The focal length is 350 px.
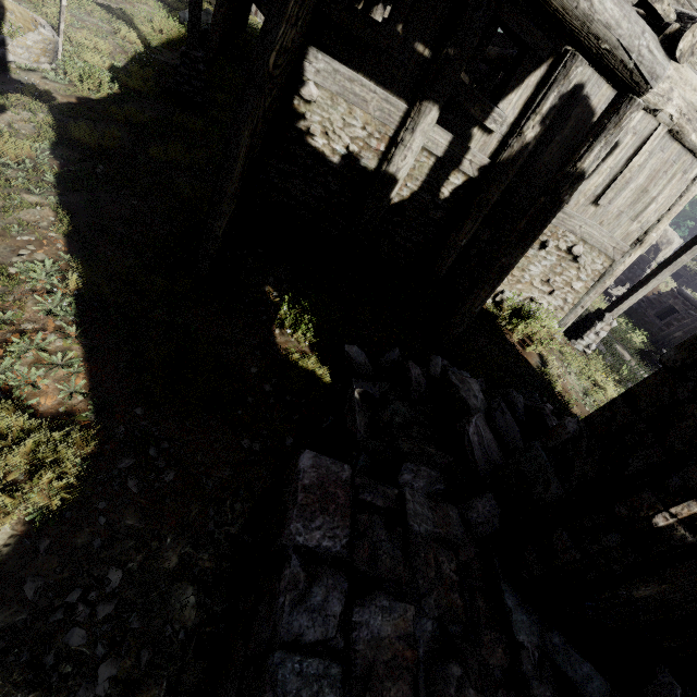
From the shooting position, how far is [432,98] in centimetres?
598

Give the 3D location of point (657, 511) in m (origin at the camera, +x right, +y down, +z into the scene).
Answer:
(2.35, 1.24, 2.66)

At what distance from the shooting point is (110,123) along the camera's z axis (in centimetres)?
789

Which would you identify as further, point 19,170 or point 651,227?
point 651,227

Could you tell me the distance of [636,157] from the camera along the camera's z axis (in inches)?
292

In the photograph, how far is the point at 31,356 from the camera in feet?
12.2

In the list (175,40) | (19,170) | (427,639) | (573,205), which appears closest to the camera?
(427,639)

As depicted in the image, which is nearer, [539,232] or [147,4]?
[539,232]

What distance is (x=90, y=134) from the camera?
6.92m

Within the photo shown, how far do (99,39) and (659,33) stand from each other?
13.6 metres

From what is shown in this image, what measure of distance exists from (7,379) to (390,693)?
4.34 meters

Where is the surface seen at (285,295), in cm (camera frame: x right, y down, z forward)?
(-104, -88, 577)

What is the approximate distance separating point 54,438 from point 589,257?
11.2 metres

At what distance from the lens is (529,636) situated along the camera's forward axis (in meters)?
3.09

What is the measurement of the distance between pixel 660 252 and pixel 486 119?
36.0 metres

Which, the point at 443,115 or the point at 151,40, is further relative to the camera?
the point at 151,40

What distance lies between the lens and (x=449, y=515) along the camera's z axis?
3715 millimetres

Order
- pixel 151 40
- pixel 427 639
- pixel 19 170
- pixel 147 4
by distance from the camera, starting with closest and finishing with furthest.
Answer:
pixel 427 639 < pixel 19 170 < pixel 151 40 < pixel 147 4

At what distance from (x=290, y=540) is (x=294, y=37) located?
5086mm

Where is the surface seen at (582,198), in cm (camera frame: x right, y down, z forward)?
(533, -342, 796)

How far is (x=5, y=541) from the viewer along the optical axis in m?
2.74

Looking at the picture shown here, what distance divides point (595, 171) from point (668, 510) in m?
7.67

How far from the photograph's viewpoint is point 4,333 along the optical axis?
12.6 ft
